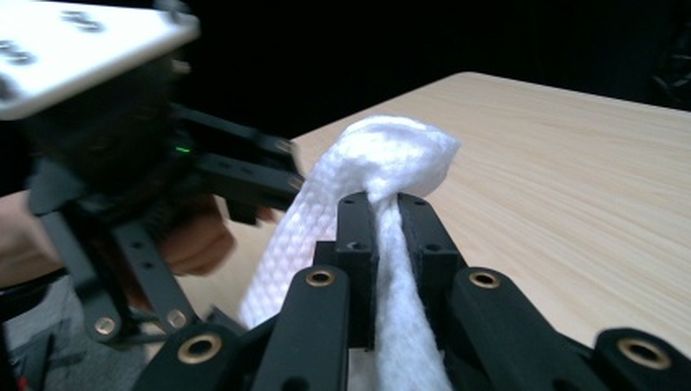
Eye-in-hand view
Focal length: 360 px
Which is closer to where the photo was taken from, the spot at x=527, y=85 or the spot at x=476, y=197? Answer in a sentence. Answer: The spot at x=476, y=197 is closer to the camera.
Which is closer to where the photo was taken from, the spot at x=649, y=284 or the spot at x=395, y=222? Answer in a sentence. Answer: The spot at x=395, y=222 is closer to the camera.
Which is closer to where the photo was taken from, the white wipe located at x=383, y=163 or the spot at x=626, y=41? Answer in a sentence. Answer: The white wipe located at x=383, y=163 is closer to the camera.
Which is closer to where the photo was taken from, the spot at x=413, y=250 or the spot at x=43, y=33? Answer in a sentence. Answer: The spot at x=413, y=250 is closer to the camera.
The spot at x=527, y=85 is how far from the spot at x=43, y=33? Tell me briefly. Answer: ~60.0 centimeters
